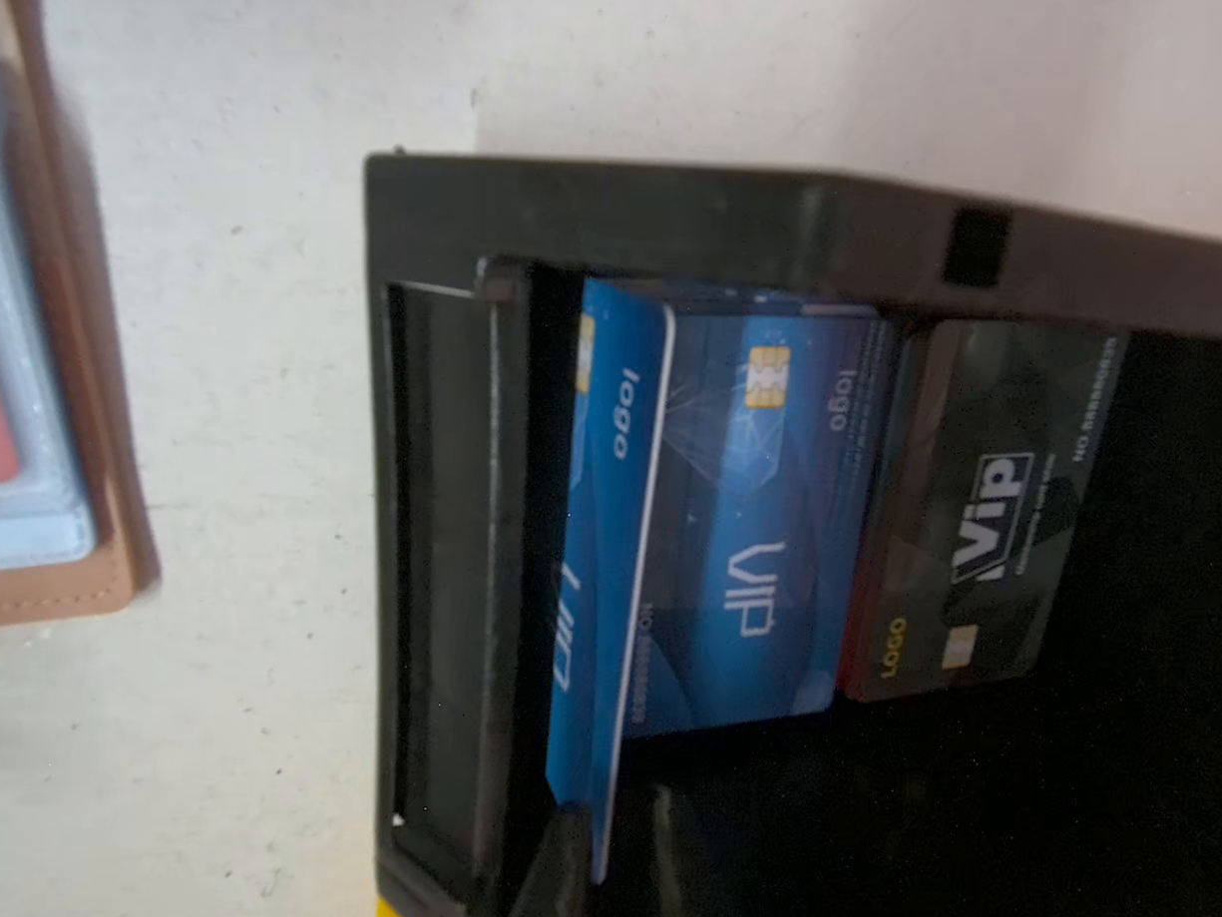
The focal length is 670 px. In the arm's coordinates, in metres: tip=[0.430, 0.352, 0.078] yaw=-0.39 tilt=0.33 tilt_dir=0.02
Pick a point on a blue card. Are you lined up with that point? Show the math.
Blue card: pixel (607, 530)
Spot straight below the gripper: (593, 764)
Offset right in the image: about 0.003 m
Offset up in the image: about 0.038 m
Image right, in the arm's axes = (cos(yaw), sin(yaw)) = (cos(-0.39), sin(-0.39)) = (0.925, -0.380)
Image up, in the arm's axes = (-sin(yaw), cos(yaw)) = (0.380, 0.925)
Move = offset right * image right + offset up * image up = 0.003 * (0.925, -0.380) + 0.038 * (0.380, 0.925) = (0.017, 0.034) m
Goal = tip + move = (0.430, 0.352) + (0.017, 0.034) = (0.447, 0.386) m
Length of the move = sqrt(0.017^2 + 0.034^2) = 0.038 m
Lined up (within 0.02 m)? 0.038 >= 0.02, so no
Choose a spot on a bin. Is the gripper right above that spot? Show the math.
Bin: pixel (741, 198)
Spot straight below the gripper: (593, 764)
Offset right in the image: about 0.009 m
Offset up in the image: about 0.079 m
Image right, in the arm's axes = (cos(yaw), sin(yaw)) = (cos(-0.39), sin(-0.39)) = (0.925, -0.380)
Image up, in the arm's axes = (-sin(yaw), cos(yaw)) = (0.380, 0.925)
Move = offset right * image right + offset up * image up = 0.009 * (0.925, -0.380) + 0.079 * (0.380, 0.925) = (0.038, 0.070) m
Goal = tip + move = (0.430, 0.352) + (0.038, 0.070) = (0.468, 0.422) m
Length of the move = sqrt(0.038^2 + 0.070^2) = 0.080 m
Lined up (within 0.02 m)? 0.080 >= 0.02, so no
